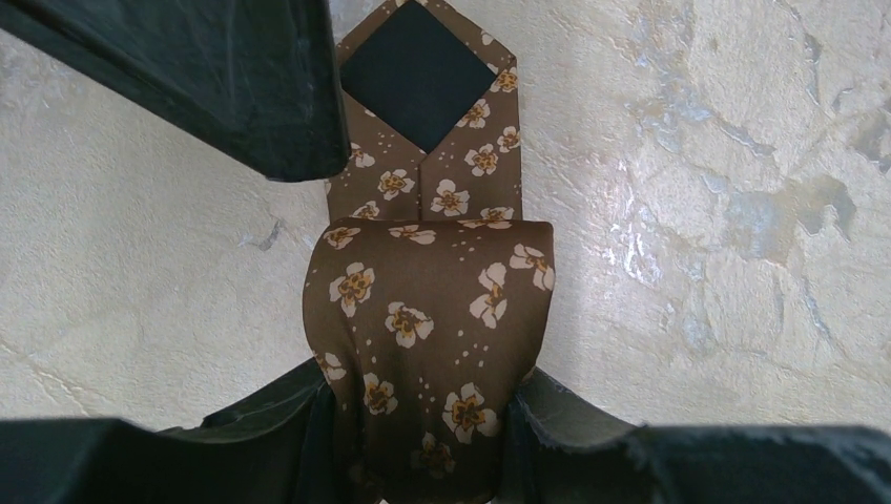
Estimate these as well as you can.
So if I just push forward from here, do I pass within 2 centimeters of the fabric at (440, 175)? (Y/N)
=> N.
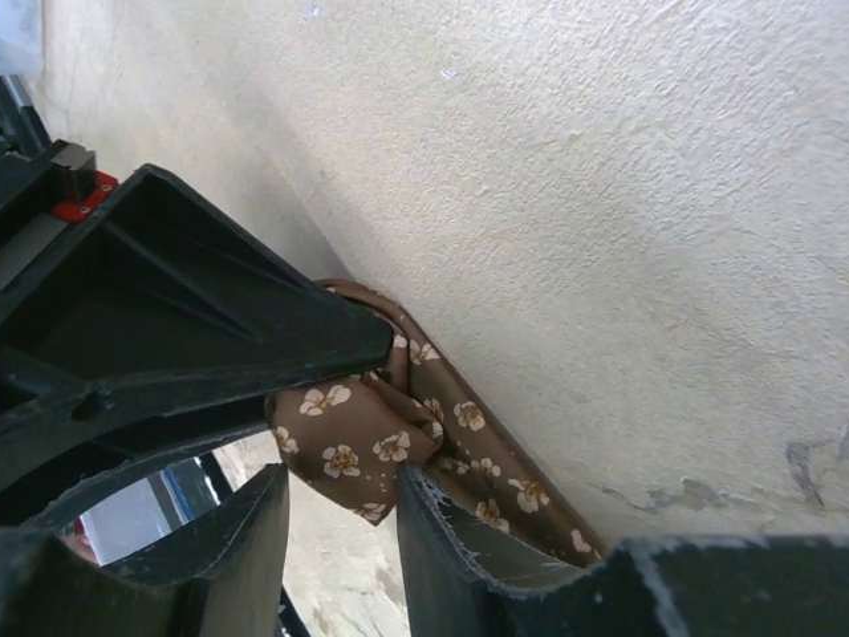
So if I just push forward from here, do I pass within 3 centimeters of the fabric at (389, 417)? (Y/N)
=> Y.
